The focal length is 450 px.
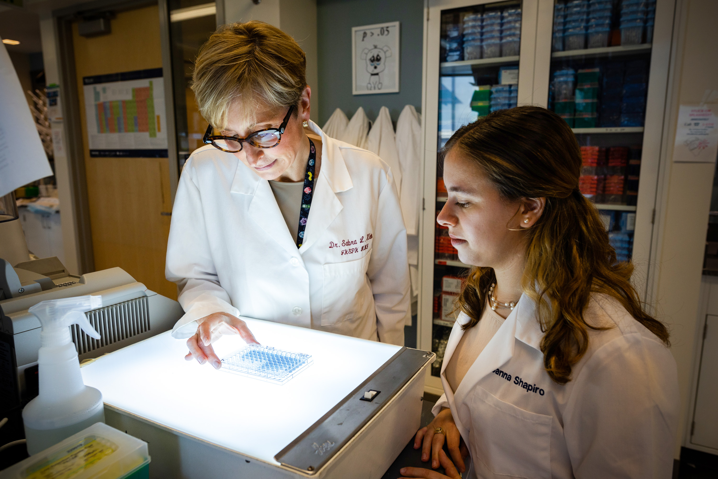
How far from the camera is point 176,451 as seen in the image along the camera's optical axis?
72cm

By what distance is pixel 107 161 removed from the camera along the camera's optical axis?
3646 millimetres

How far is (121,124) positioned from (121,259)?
1112 mm

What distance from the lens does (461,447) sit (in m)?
1.01

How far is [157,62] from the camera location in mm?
3289

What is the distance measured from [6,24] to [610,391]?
5.29 meters

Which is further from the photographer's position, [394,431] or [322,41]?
[322,41]

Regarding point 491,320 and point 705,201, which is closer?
point 491,320

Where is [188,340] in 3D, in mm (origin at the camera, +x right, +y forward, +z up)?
(-371, 978, -220)

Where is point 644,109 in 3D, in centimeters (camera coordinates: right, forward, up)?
(137, 216, 62)

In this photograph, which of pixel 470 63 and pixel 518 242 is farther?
pixel 470 63

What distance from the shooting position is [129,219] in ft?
11.9

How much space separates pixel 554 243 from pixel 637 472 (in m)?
0.44

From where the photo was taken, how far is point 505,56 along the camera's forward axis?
7.93ft

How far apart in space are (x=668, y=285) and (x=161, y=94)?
338 centimetres

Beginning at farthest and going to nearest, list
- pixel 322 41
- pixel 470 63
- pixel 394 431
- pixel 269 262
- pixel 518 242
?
pixel 322 41
pixel 470 63
pixel 269 262
pixel 518 242
pixel 394 431

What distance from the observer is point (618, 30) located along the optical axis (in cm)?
220

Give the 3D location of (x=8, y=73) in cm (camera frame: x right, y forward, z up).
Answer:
(-49, 62, 23)

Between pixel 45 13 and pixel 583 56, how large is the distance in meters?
3.89

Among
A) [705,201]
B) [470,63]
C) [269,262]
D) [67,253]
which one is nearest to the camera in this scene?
[269,262]

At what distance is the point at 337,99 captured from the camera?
3174mm

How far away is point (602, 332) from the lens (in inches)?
33.0

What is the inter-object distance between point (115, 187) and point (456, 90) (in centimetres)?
279
